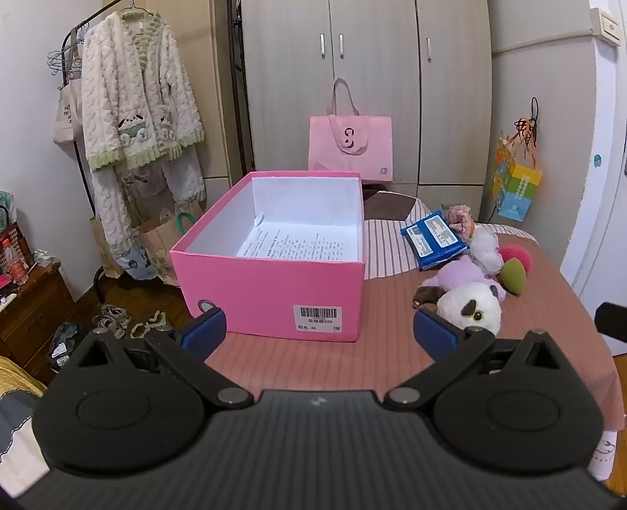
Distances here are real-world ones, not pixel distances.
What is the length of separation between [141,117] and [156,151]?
0.492 ft

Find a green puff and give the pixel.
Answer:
[514, 275]

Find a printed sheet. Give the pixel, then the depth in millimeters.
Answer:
(298, 245), 501 millimeters

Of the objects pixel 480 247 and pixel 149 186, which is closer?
pixel 480 247

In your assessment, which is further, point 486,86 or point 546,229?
point 486,86

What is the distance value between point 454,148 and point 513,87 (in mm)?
396

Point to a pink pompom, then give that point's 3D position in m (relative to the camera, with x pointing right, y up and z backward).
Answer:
[519, 255], at (0.320, -0.021, -0.379)

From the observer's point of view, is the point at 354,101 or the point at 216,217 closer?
the point at 216,217

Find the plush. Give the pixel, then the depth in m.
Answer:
(468,298), 0.262 m

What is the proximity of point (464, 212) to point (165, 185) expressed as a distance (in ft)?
4.55

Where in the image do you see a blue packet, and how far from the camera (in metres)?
(433,239), 0.449 metres

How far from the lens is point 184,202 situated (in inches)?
49.88

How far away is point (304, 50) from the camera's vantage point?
0.96 meters

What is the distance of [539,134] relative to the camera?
0.72 metres

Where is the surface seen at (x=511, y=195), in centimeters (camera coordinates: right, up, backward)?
(63.4, 15.0, -79.2)

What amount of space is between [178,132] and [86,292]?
1029 mm

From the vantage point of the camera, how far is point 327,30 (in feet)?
3.01

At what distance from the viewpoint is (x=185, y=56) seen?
104.9 cm

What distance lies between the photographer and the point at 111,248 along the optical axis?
0.92 m

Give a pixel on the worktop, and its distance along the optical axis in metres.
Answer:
(353, 361), 0.288 metres

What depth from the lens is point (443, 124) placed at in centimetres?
107.9

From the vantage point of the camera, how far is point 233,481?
0.04 metres

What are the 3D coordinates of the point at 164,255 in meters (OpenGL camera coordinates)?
(-0.651, -0.056, -1.133)
